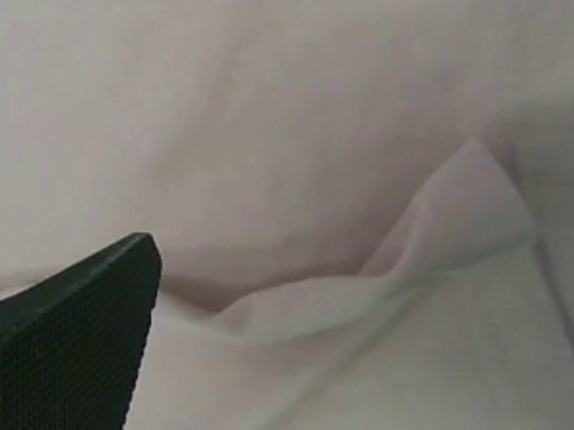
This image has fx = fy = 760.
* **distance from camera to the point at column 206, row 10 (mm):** 234
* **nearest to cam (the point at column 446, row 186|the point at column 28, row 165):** point at column 446, row 186
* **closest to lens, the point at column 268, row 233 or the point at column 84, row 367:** point at column 84, row 367
